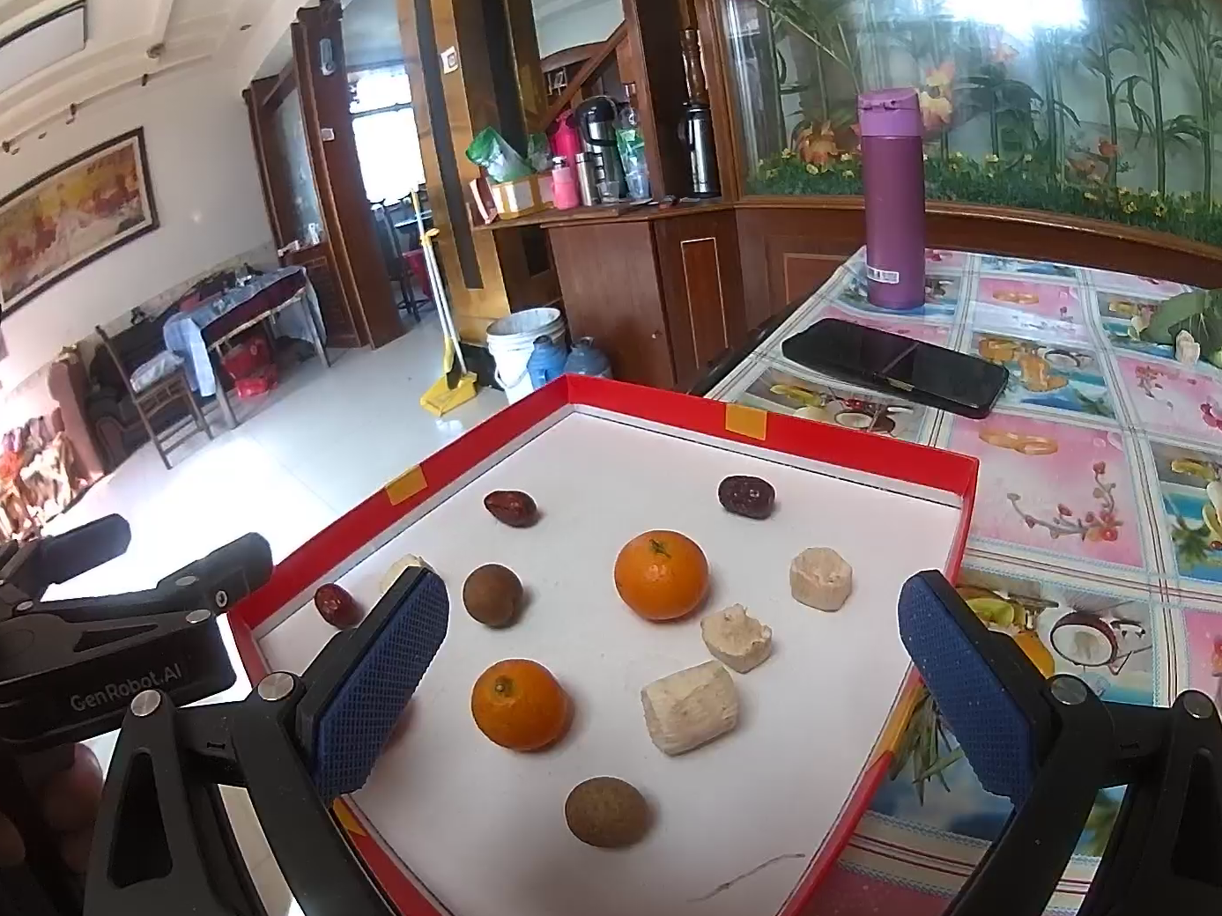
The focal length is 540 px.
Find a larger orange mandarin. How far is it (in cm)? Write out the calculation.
Pixel: (660, 568)
Opposite edges: (614, 576), (707, 576)
Size in the image = 707 - 614 = 93 px
Physical size ≈ 3.5 cm
Distance from the camera = focal length · physical size / size in the image = 540 · 3.5 / 93 = 20.3 cm
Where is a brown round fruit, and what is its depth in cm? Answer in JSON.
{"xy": [493, 588], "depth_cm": 20.0}
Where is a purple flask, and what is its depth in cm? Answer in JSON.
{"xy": [890, 115], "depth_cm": 41.5}
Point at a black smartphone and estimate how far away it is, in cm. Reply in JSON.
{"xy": [929, 373], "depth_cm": 35.3}
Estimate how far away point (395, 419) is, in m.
2.257
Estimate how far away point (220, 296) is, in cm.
265.4
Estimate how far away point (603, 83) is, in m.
1.778
